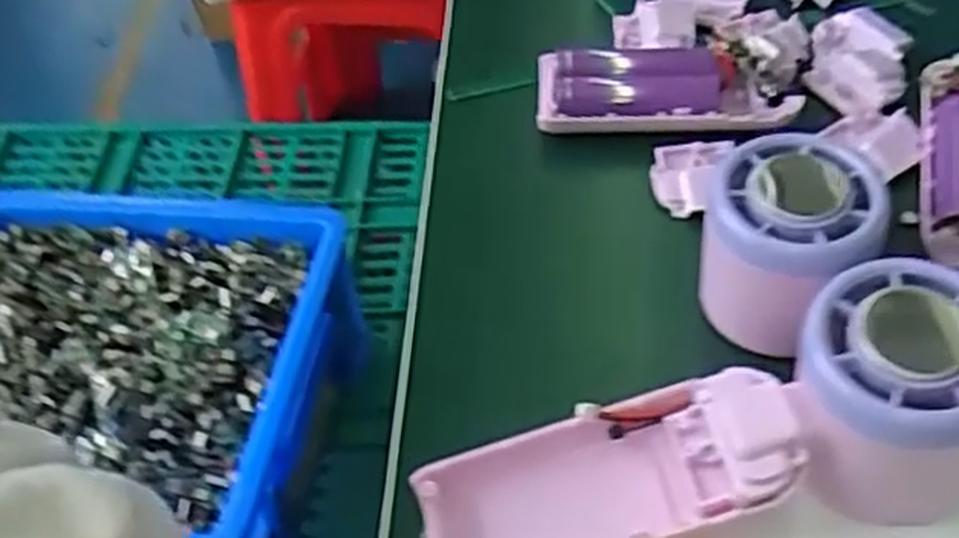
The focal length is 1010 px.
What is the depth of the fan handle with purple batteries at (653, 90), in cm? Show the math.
Endpoints: (537, 99), (804, 96)
Actual size ≈ 10.9 cm
Size in the image = √((804 − 537)² + (99 − 96)²) = 267 px
Depth = focal length × actual size / size in the image = 1010 × 10.9 / 267 = 41.2 cm
